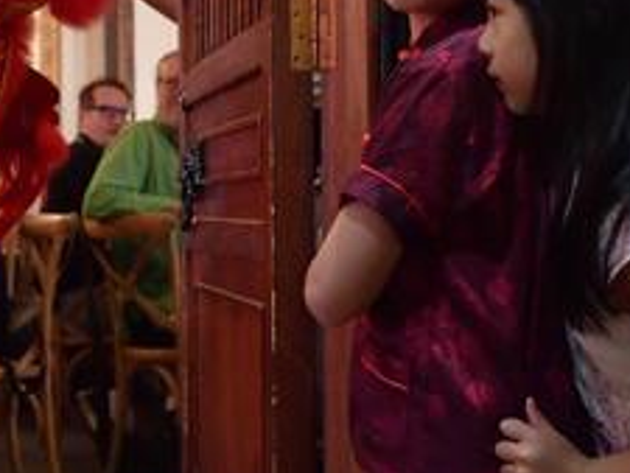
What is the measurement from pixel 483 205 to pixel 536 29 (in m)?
0.17

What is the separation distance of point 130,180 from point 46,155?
168 cm

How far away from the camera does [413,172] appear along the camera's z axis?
1.16m

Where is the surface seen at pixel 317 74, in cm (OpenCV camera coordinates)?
(0, -20, 165)

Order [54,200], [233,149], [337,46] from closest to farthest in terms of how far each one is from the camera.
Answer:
[337,46] → [233,149] → [54,200]

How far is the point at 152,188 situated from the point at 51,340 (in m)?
0.66

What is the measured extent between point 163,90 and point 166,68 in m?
0.08

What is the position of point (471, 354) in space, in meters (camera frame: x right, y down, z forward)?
(0.13, 0.10, 1.17)

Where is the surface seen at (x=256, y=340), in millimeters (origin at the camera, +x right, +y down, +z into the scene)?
(-77, 134, 1755)

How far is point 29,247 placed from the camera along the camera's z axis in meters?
4.05

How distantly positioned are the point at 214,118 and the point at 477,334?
98 centimetres

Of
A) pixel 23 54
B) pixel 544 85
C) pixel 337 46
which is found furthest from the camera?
pixel 23 54

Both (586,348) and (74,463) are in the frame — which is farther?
(74,463)

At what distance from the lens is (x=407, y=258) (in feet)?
3.96

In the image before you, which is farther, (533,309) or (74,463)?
(74,463)

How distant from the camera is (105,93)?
533cm

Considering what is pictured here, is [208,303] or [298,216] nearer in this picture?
[298,216]

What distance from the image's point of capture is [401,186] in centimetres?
116

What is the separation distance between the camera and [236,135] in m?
1.88

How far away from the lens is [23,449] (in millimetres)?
5370

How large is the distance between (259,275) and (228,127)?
29 centimetres

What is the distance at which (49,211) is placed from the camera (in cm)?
508

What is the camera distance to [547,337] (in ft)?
3.81
